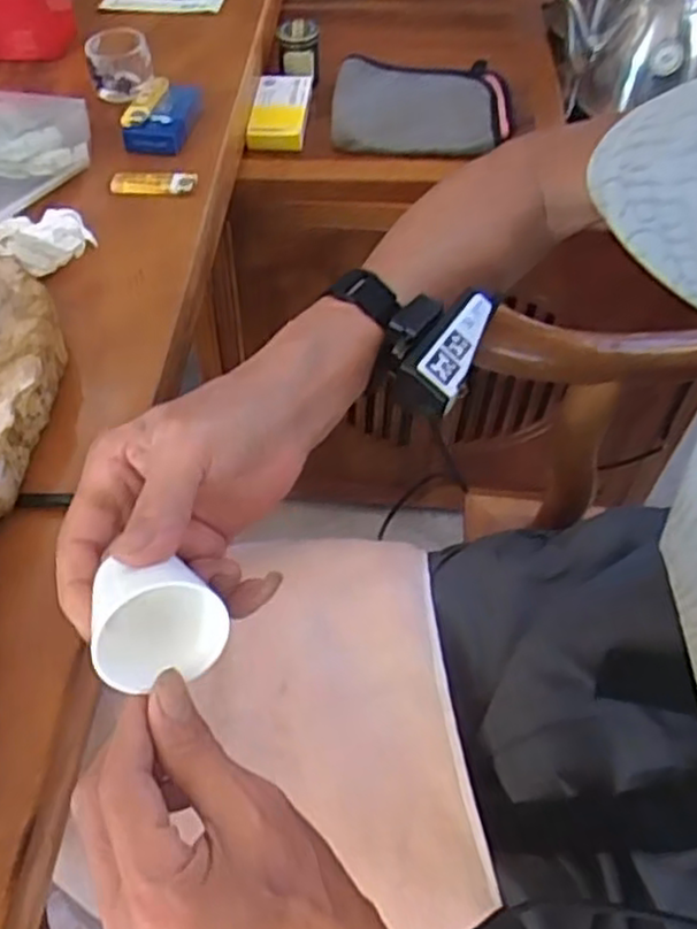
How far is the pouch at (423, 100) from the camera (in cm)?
90.0
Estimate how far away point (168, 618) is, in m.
0.31
